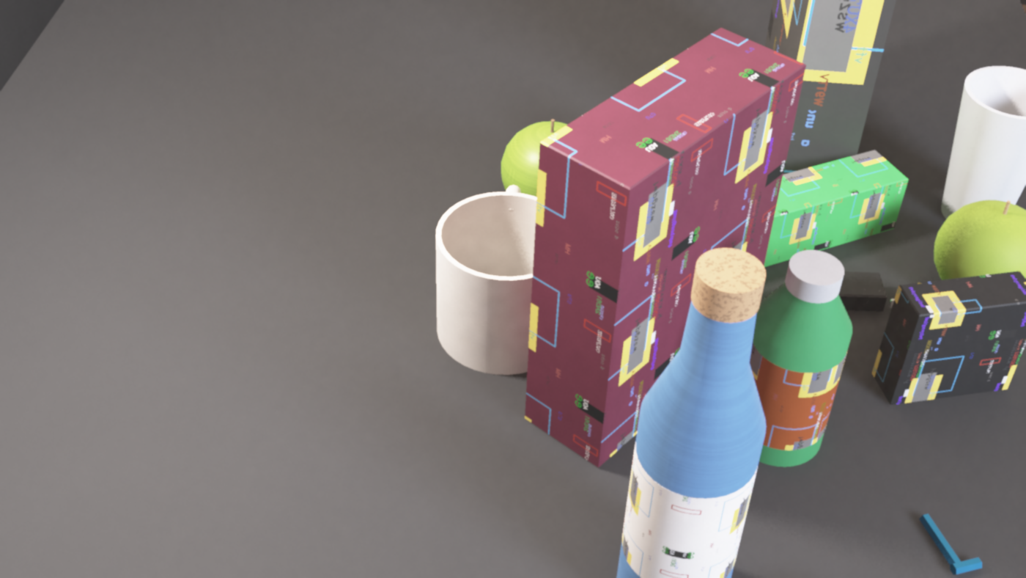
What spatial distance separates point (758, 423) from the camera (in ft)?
1.954

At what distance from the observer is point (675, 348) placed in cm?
77.2

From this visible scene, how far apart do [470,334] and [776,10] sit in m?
0.400

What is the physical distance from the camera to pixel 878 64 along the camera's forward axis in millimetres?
894

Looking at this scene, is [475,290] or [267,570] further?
[475,290]

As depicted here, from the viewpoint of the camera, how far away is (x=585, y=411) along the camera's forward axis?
2.449 ft

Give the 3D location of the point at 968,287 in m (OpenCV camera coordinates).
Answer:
(0.278, -0.001, 0.783)

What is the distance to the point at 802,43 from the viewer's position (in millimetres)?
888

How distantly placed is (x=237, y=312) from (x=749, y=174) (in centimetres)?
35.4

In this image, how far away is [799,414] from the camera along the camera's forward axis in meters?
0.742

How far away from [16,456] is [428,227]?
325mm

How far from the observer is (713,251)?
0.559 m

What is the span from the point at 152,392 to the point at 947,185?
0.585 m

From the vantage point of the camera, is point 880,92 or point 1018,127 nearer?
point 1018,127

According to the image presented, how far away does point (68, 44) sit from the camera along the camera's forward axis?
1109 mm

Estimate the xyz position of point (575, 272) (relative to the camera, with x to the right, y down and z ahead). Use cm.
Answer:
(3.4, -0.9, 69.0)

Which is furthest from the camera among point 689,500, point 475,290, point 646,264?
point 475,290
